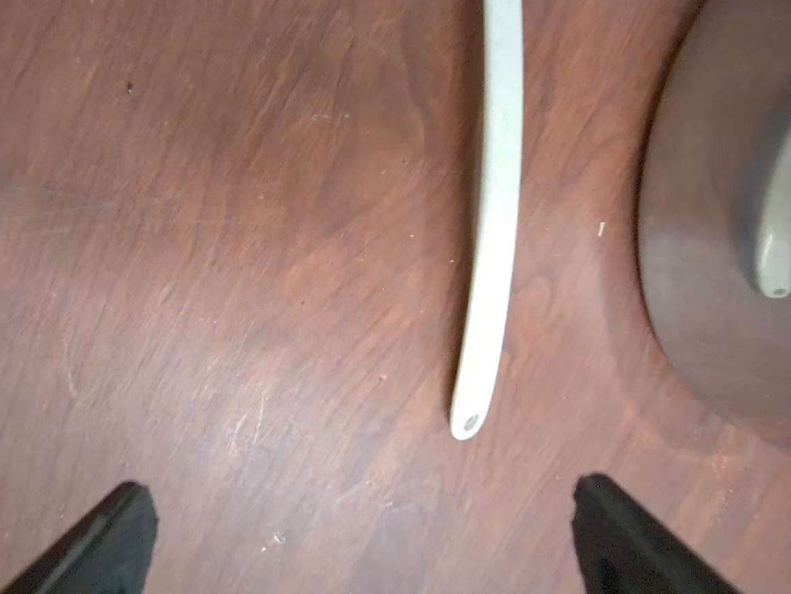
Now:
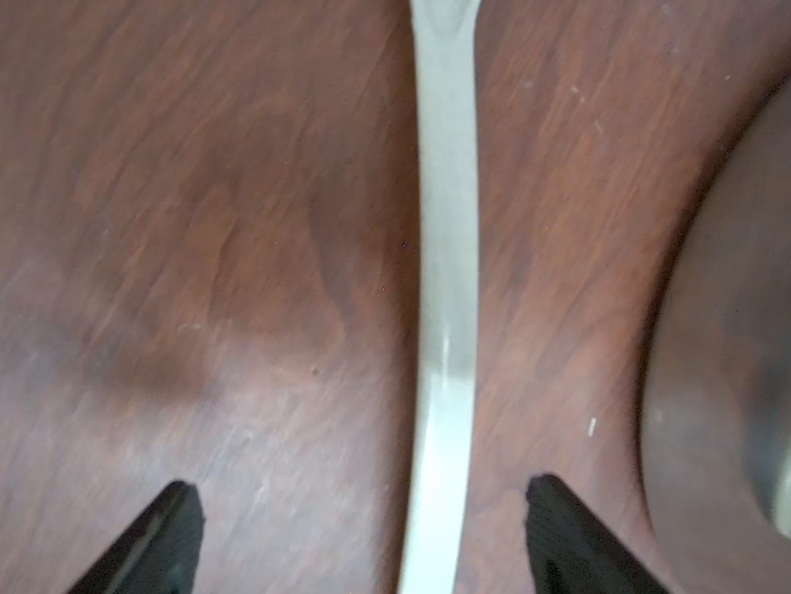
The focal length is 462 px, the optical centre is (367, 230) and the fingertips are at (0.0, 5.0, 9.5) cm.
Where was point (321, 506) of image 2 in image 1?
[406, 271]
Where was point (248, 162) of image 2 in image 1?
out of view
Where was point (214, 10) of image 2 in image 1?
out of view
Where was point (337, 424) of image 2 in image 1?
[418, 205]
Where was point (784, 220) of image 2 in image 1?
[746, 56]
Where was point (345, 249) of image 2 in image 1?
[425, 66]
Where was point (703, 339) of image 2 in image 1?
[687, 153]
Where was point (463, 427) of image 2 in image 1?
[512, 212]
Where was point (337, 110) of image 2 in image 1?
out of view
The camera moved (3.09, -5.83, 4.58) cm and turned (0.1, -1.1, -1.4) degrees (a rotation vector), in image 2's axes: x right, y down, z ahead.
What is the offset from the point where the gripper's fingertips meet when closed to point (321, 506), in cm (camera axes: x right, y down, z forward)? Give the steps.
Same point in image 1: (406, 271)
Lens distortion: small
Corrected for the turn = (406, 271) rotated by (-0.1, 1.1, 1.4) degrees = (414, 273)
Disparity in y = 273 - 506 = -233 px
Pixels from centre = 273 - 230 = 43 px
Depth = (focal length × move down - pixels from centre × move ahead) / disparity = (462 × (-5.83) - 43 × 4.58) / (-233) = (-2693.46 - 196.94) / (-233) = -2890.4 / (-233) = 12.4 cm
Right of the camera ≈ -1.2 cm
Down from the camera ≈ 6.9 cm
Offset = (right, down, depth) - fingertips = (-1.2, 6.9, 12.4) - (0.0, 5.0, 9.5) = (-1.2, 1.9, 2.9) cm
Between the fingers? no
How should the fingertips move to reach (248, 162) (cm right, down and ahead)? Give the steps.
Same point in image 1: out of view, so can't triangulate
Depth ≈ 10.8 cm
Right of the camera = (x - centre x) × depth / focal length = (248 - 367) × 10.8 / 462 = -2.8 cm
Down from the camera = (y - centre y) × depth / focal length = (162 - 230) × 10.8 / 462 = -1.6 cm
Offset = (right, down, depth) - fingertips = (-2.8, -1.6, 10.8) - (0.0, 5.0, 9.5) = (-2.8, -6.6, 1.3) cm
Between the fingers? no
